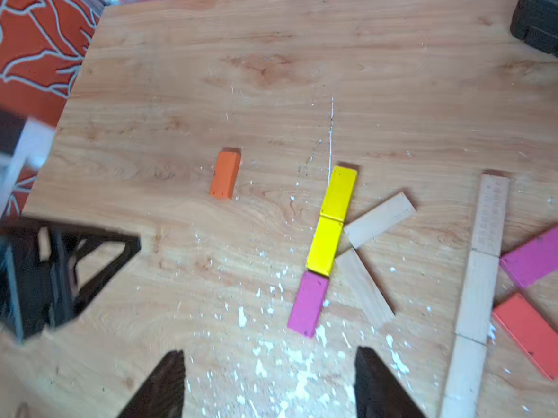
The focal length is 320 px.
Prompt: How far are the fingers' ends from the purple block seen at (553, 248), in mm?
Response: 321

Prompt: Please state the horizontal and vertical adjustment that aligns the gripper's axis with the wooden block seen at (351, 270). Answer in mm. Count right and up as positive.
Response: (84, -142)

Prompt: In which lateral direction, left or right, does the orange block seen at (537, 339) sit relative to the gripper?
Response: right

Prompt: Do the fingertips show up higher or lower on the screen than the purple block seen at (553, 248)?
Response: lower

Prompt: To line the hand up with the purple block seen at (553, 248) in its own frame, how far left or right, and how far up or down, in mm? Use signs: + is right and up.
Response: (254, -89)

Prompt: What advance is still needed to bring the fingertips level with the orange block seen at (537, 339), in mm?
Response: 130

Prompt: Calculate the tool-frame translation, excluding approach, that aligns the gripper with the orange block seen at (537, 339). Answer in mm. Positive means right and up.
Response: (228, -145)

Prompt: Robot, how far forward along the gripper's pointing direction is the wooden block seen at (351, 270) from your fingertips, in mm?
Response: 209

